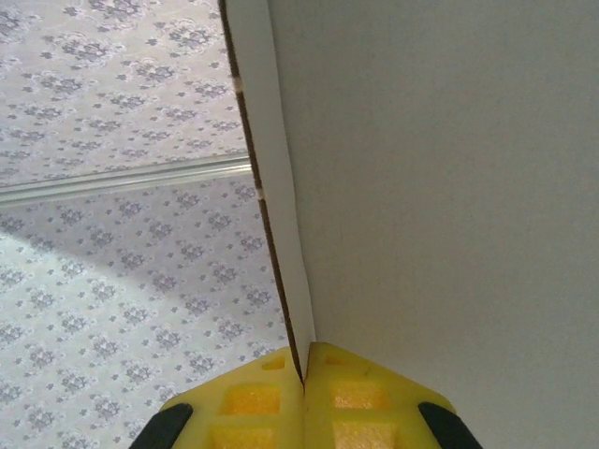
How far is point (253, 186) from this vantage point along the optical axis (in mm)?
821

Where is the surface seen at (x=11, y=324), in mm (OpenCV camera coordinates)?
(-605, 208, 757)

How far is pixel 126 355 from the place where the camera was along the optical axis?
2.433 feet

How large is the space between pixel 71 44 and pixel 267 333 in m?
0.579

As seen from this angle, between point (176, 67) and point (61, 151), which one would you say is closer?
point (176, 67)

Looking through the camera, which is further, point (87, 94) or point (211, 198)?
point (211, 198)

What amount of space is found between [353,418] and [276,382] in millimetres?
18

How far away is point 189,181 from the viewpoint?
0.823m

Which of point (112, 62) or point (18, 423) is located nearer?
point (112, 62)

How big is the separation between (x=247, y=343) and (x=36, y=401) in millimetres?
435

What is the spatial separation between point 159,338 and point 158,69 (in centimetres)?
52.0

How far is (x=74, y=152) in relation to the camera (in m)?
0.689

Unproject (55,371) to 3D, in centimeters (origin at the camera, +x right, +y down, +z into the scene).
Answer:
(-49.8, 29.9, 73.5)

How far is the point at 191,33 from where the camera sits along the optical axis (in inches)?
17.62

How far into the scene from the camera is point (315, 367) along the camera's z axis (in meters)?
0.078

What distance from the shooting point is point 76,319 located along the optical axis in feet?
2.487

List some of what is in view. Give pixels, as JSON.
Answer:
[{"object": "paper box", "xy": [449, 187]}]

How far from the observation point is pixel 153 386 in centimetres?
72.8
